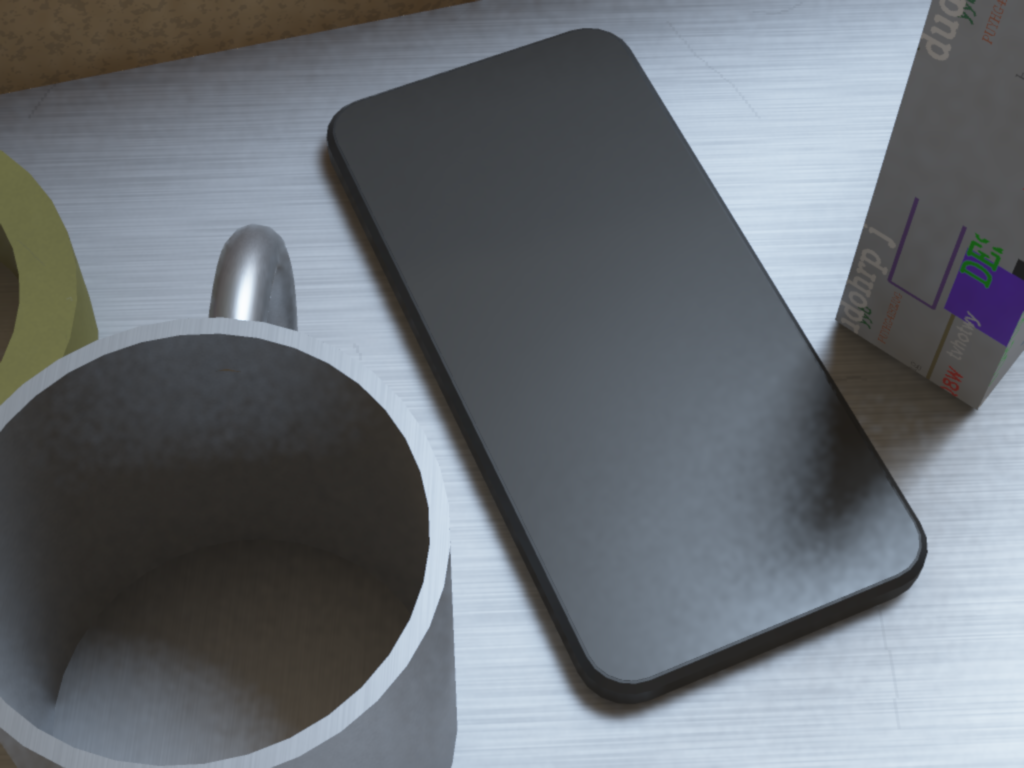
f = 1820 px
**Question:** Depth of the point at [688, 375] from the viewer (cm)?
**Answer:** 36 centimeters

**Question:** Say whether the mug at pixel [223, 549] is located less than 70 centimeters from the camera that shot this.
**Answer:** Yes

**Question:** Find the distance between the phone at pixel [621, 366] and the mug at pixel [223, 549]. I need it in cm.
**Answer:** 9 centimeters

